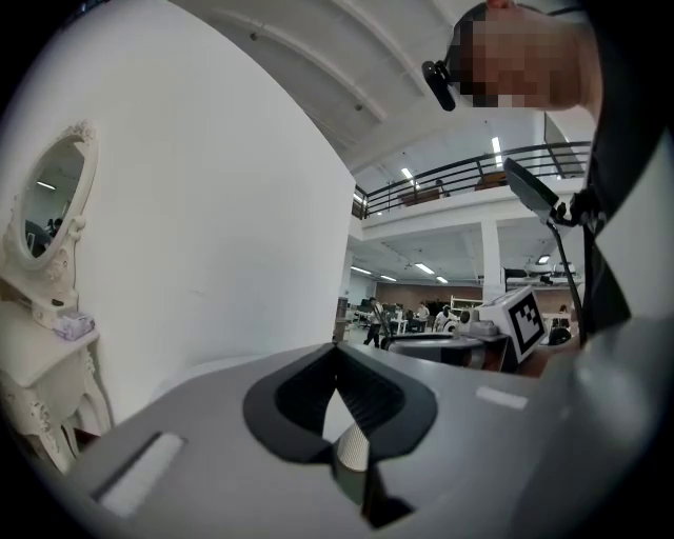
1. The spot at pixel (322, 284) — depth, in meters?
Approximately 0.967 meters
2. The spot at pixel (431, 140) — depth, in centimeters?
Approximately 379.7 centimeters
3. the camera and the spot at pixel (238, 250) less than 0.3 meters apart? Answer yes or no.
No
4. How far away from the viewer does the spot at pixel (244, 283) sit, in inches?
Approximately 26.6 inches
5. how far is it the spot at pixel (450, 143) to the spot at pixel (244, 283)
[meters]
Approximately 6.464 meters
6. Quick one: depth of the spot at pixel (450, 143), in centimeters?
Approximately 360.8 centimeters
